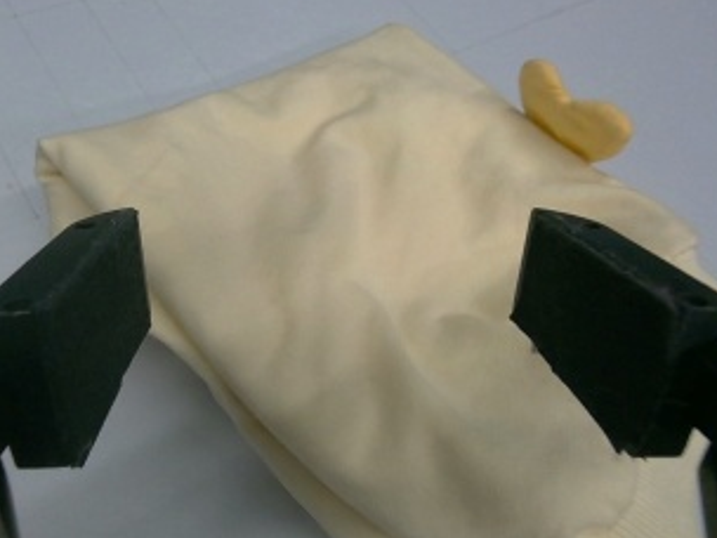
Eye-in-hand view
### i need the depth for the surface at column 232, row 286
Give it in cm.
~13.1 cm.

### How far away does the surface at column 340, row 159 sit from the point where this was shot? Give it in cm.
~17.6 cm.

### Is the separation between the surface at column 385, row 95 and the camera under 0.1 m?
No.

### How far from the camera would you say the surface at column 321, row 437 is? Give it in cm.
~11.7 cm.

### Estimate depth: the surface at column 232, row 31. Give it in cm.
~23.6 cm.

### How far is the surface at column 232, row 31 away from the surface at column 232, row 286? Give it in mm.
~158 mm.

